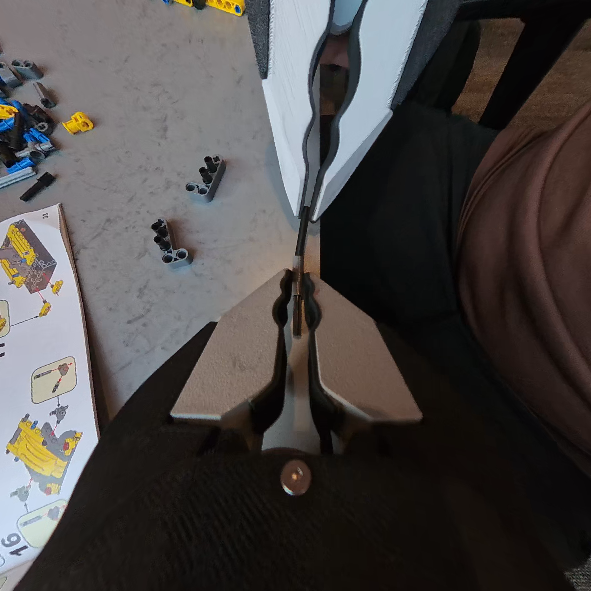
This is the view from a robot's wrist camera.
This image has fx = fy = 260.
**Question:** Checking: how far is the surface at (148,74) from the surface at (413,183)?
**Answer:** Approximately 25.1 centimetres.

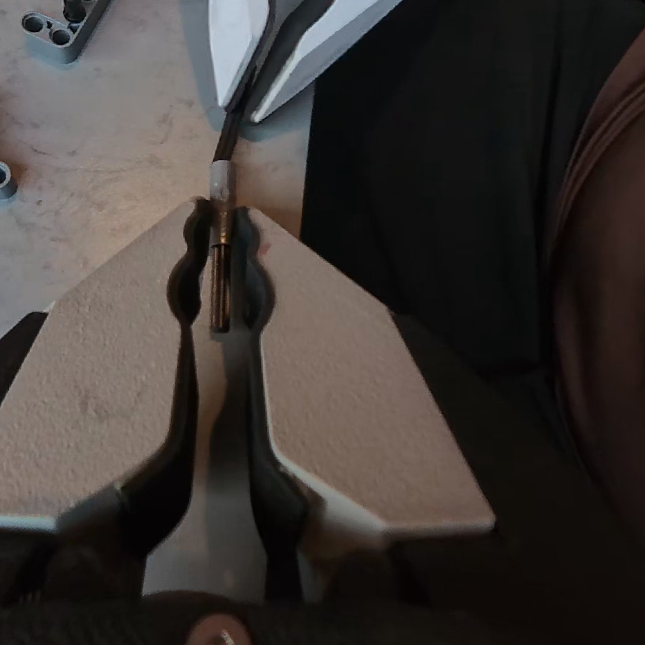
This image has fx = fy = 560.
**Question:** Checking: how far is the surface at (172,155) from the surface at (151,160)?
**Answer:** Approximately 0.6 centimetres.

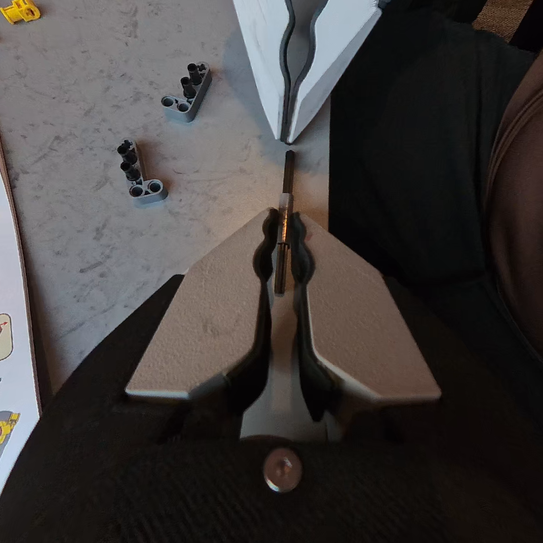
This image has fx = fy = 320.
**Question:** Checking: how far is the surface at (246,406) from the surface at (169,397)?
**Answer:** Approximately 2.0 centimetres.

